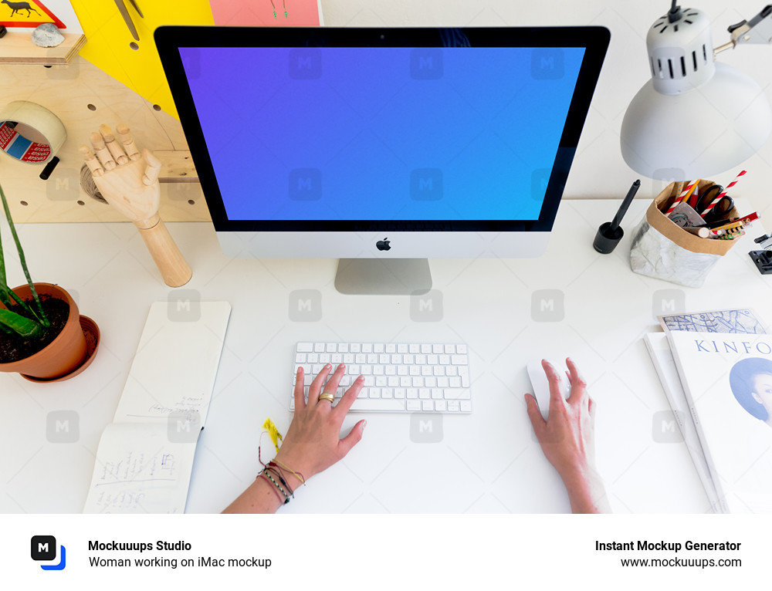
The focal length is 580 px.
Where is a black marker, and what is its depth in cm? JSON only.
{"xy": [613, 227], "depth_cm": 102.0}
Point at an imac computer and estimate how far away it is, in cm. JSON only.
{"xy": [384, 140], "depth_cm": 79.2}
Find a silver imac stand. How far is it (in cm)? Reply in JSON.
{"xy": [383, 276], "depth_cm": 100.2}
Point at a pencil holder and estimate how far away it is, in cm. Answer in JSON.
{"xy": [674, 247], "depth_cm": 93.6}
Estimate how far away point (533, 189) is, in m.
0.843
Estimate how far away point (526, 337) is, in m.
0.933
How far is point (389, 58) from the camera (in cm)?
71.9
